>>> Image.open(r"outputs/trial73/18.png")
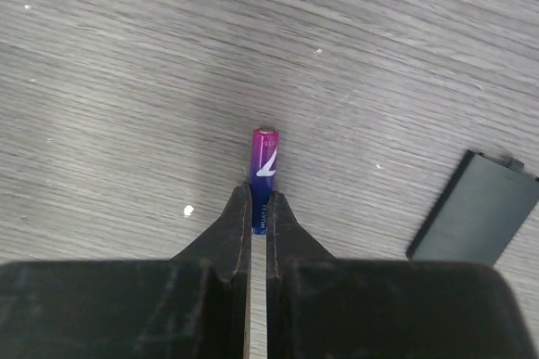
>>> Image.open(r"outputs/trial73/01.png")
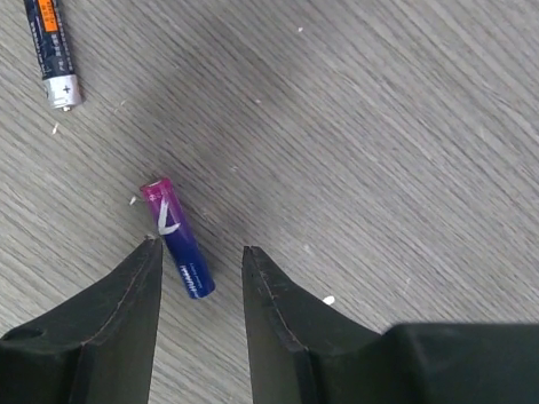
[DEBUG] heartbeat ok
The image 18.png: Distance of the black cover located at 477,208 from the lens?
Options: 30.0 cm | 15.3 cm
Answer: 15.3 cm
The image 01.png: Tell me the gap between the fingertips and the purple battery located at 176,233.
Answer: 1.0 cm
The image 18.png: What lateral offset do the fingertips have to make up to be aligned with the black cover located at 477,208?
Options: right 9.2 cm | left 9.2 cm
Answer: right 9.2 cm
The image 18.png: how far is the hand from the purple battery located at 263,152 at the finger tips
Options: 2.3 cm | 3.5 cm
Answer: 2.3 cm
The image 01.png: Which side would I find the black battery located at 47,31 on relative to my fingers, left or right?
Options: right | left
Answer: left
